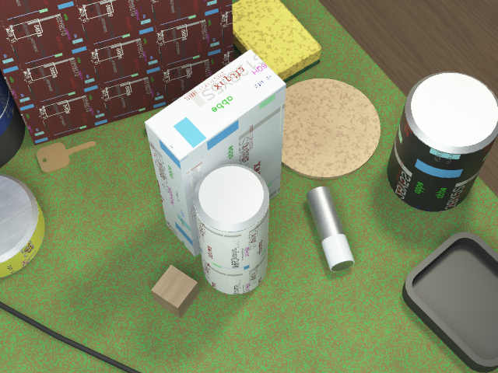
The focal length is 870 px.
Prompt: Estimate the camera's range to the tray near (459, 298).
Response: ~70.7 cm

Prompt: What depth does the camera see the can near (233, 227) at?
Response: ~59.6 cm

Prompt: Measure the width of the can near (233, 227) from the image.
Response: ~5.1 cm

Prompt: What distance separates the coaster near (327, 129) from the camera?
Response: ~77.9 cm

